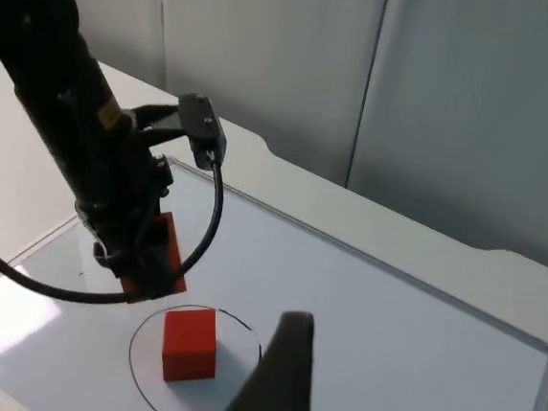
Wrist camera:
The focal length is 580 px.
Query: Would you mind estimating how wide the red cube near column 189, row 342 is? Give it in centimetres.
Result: 4.9 centimetres.
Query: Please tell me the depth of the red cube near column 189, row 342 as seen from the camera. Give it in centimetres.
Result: 55.6 centimetres.
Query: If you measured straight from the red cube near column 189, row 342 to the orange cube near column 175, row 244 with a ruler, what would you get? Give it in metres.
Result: 0.137 metres.
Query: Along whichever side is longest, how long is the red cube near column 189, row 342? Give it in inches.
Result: 2.7 inches.
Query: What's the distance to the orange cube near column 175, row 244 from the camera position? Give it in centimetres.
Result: 46.3 centimetres.
